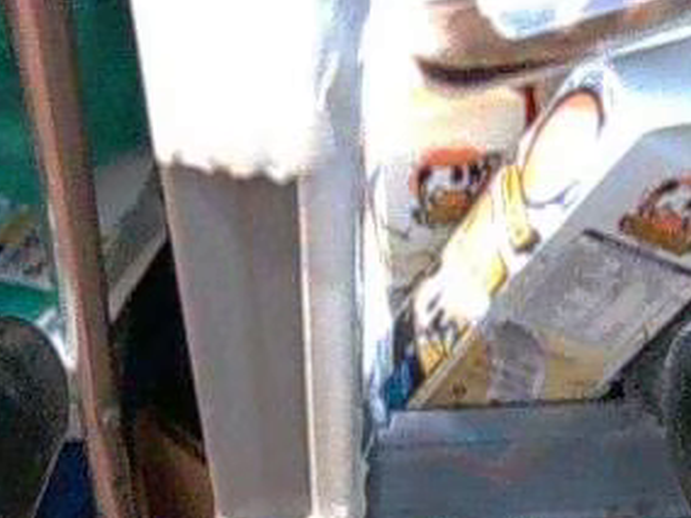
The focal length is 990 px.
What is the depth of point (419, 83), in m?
0.354
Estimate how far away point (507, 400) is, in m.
0.421
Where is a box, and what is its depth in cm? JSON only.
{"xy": [645, 173], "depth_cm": 34.0}
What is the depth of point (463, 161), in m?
0.430
